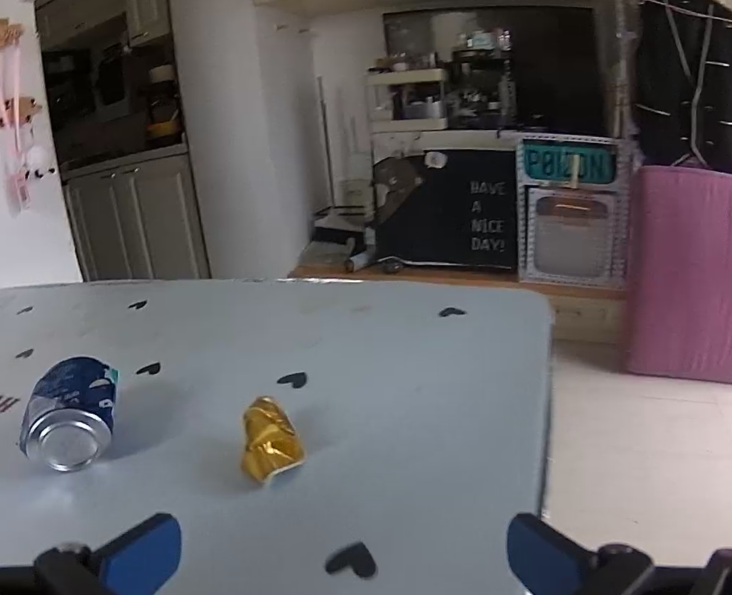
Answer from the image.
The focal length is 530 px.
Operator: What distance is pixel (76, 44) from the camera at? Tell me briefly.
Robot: Measured from the camera, pixel (76, 44) is 8.5 feet away.
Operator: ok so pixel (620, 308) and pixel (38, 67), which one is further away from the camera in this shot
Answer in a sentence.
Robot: Of pixel (620, 308) and pixel (38, 67), the one farther from the camera is pixel (620, 308).
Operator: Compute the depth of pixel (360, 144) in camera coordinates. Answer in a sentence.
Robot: As far as I can tell, pixel (360, 144) is 8.4 feet from the camera.
